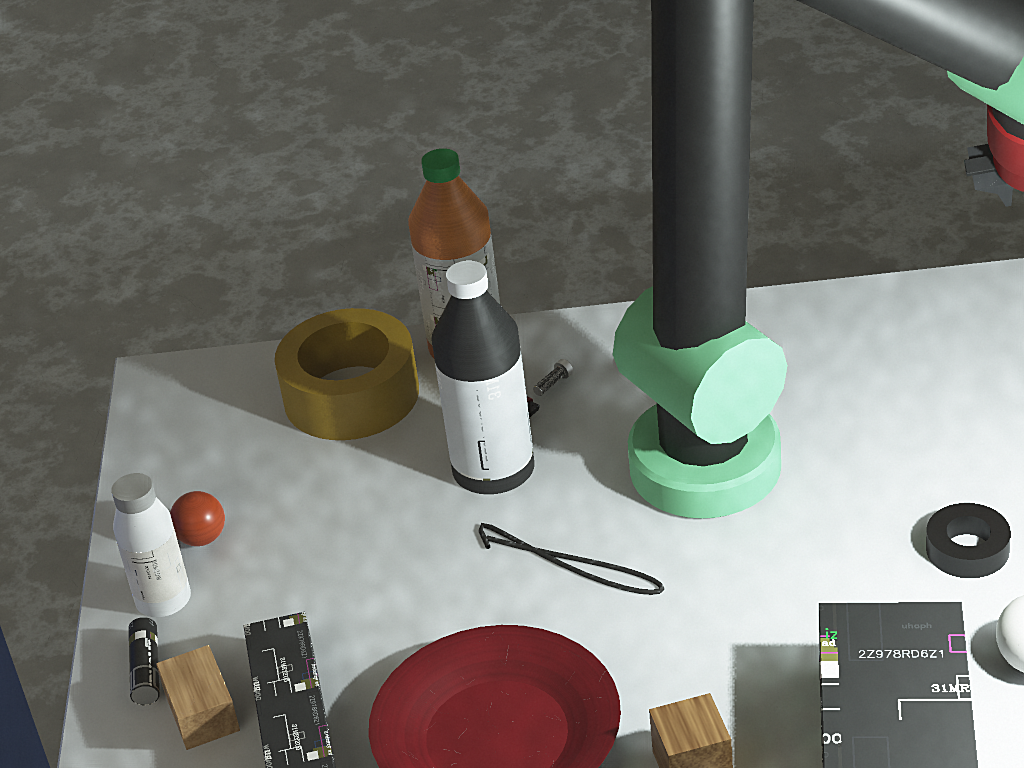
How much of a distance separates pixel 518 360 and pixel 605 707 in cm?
29.0

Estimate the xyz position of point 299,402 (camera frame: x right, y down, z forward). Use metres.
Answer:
(-0.172, 0.015, 1.787)

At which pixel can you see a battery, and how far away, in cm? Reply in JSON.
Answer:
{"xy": [143, 661], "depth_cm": 159.6}

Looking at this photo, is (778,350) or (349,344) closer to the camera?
(778,350)

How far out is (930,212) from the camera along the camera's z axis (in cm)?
324.7

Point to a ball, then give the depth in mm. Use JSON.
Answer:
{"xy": [197, 518], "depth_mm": 1688}

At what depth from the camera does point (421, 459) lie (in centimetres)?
176.9

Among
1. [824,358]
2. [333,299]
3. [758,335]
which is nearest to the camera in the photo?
[758,335]

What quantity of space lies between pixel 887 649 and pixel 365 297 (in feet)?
6.024

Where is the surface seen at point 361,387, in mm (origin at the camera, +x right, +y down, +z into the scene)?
(-121, 3, 1771)

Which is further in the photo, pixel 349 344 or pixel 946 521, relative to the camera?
pixel 349 344

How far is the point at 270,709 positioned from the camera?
152.2cm

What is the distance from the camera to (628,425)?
177.6 cm

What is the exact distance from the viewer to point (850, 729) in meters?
1.423

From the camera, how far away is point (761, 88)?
355.1 centimetres

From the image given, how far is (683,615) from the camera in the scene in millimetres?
1607

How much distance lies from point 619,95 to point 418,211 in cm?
184.4

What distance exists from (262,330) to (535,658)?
5.515 feet

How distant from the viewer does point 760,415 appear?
1651mm
